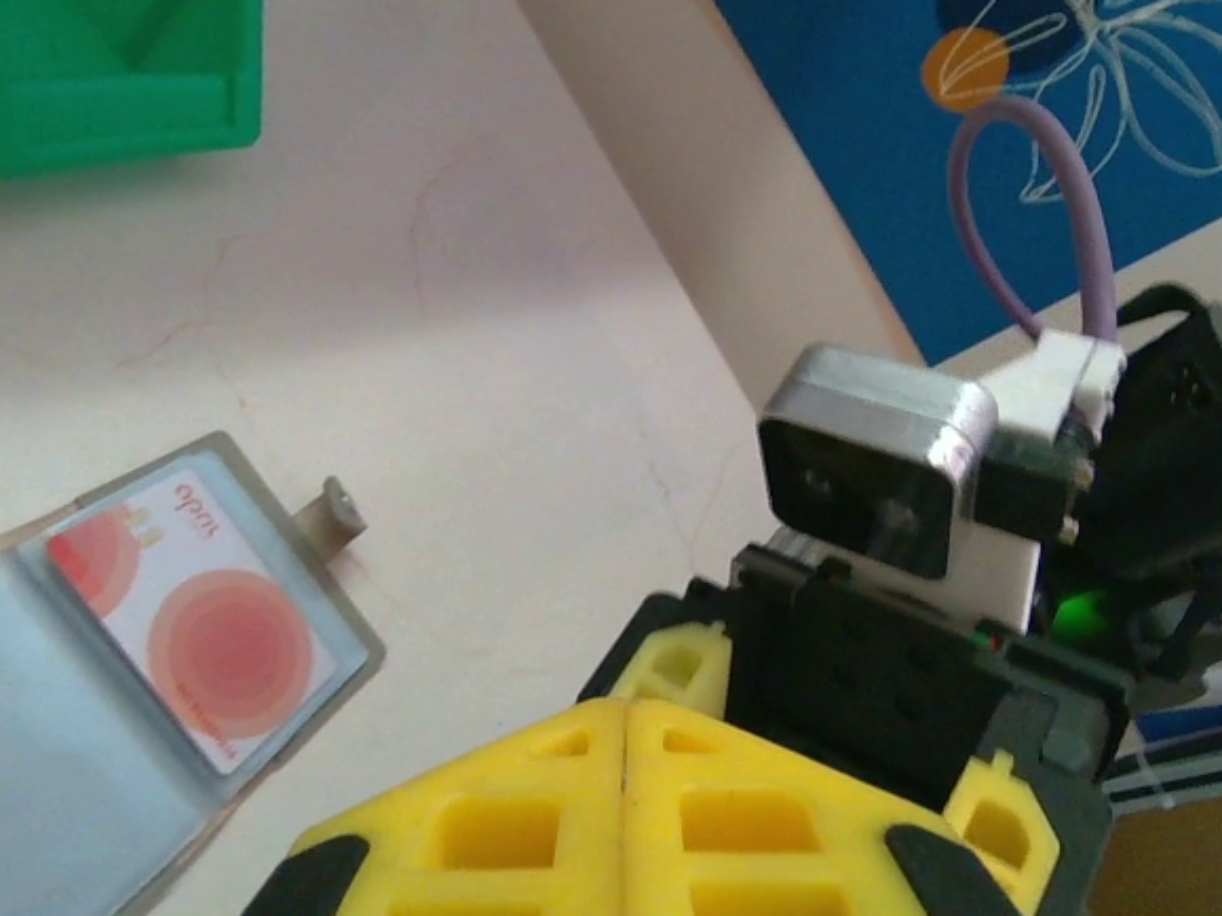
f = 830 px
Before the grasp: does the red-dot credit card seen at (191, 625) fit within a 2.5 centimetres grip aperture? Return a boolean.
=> False
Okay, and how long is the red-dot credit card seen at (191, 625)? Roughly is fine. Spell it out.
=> Nine centimetres.
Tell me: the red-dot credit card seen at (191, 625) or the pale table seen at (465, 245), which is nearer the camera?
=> The red-dot credit card.
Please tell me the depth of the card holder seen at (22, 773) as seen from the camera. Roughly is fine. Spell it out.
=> Twenty-one centimetres.
